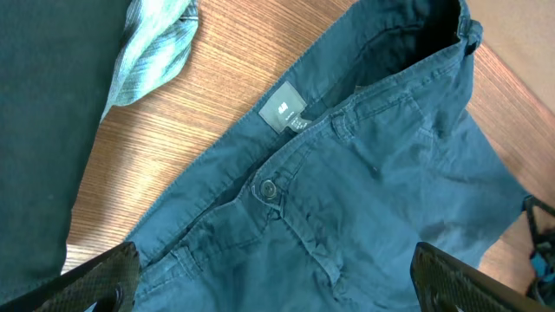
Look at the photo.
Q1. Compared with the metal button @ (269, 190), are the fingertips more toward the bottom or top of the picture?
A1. The fingertips are nearer the bottom of the picture than the metal button @ (269, 190).

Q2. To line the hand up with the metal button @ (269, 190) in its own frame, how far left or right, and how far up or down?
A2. It's 0.007 meters left and 0.062 meters down.

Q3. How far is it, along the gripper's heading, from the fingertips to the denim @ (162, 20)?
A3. 0.123 meters more.

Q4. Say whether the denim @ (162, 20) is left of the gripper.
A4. Yes

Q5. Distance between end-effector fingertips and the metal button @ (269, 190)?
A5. approx 0.151 meters

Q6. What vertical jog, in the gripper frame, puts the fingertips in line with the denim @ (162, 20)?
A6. It's 0.072 meters up.

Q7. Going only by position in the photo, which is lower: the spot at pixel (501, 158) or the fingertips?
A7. The fingertips are lower in the photo.

